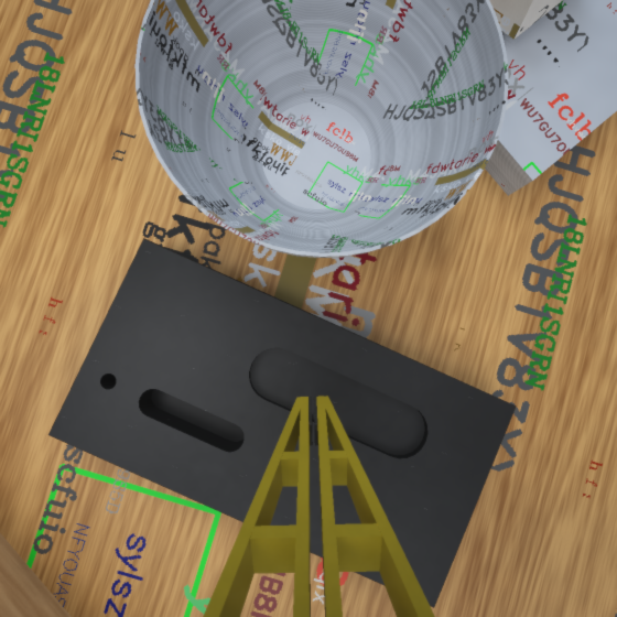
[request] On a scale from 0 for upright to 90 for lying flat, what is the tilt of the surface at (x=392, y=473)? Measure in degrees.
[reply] Approx. 90°.
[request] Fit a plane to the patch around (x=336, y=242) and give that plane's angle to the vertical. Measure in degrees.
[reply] Approx. 31°.
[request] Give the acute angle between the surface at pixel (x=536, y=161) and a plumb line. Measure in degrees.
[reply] Approx. 90°.
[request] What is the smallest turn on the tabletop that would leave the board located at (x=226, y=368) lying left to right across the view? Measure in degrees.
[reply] Approx. 24°.
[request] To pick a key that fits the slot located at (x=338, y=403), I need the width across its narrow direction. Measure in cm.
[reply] Approx. 2.3 centimetres.
